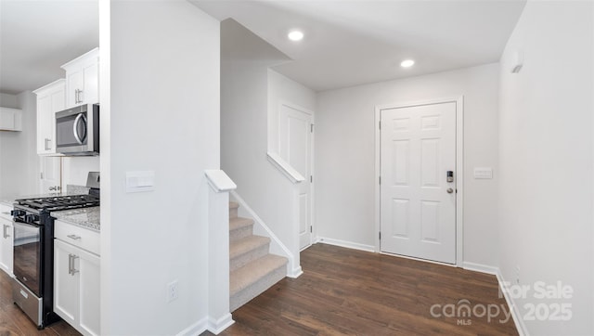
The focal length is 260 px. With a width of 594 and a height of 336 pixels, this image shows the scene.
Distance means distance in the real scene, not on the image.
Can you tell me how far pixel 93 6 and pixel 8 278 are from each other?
116 inches

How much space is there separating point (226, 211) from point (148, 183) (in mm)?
598

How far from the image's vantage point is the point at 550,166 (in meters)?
1.45

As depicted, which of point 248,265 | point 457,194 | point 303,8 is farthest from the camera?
point 457,194

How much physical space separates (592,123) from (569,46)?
0.45m

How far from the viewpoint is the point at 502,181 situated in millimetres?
2717

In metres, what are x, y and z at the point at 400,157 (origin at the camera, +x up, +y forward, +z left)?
(0.14, 3.54, -1.39)

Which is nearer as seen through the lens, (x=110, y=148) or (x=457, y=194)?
(x=110, y=148)

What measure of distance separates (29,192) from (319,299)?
16.3ft

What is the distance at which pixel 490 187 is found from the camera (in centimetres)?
302

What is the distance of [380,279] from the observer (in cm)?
284

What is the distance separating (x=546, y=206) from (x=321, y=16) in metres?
1.95

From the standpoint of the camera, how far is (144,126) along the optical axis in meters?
1.63

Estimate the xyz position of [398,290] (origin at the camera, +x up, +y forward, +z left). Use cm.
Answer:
(-122, 260, -100)

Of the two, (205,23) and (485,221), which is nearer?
(205,23)

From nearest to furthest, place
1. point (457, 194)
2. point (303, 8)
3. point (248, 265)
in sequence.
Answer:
1. point (303, 8)
2. point (248, 265)
3. point (457, 194)

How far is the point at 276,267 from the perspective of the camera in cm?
274

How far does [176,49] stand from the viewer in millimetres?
1819

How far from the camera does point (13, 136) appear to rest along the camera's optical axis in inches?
168

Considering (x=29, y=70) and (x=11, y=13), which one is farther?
(x=29, y=70)

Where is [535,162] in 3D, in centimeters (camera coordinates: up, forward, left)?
(3, 167, -152)

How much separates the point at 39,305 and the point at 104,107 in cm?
170

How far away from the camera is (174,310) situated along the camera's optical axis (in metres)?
1.80
